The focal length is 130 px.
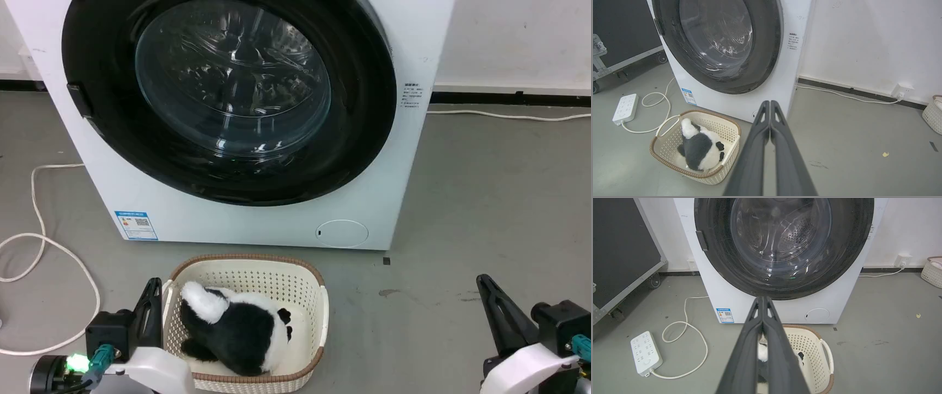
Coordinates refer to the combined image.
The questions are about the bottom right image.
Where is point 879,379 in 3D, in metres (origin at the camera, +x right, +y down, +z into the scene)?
(0.437, 0.338, 0.493)

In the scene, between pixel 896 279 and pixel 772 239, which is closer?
pixel 772 239

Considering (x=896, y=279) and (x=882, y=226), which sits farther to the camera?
(x=896, y=279)

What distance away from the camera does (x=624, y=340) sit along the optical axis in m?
0.69

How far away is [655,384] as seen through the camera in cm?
51.8

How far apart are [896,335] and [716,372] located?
2.839 feet

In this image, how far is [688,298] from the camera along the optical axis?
94.1cm

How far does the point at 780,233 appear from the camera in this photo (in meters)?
0.45

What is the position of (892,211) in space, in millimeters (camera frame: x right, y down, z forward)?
(805, -521, 801)

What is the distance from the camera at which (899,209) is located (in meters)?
0.79

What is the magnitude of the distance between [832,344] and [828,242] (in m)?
0.46

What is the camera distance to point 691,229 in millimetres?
414

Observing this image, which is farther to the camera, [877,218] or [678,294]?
[678,294]

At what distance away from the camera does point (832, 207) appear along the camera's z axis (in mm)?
361

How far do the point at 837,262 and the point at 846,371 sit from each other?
1.446 feet

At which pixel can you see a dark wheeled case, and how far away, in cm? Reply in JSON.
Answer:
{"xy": [623, 250], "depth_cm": 76.1}

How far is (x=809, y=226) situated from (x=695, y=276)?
107.7cm

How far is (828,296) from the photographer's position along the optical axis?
0.56 meters

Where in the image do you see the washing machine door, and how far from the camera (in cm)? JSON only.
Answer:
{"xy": [783, 243], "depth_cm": 47.3}
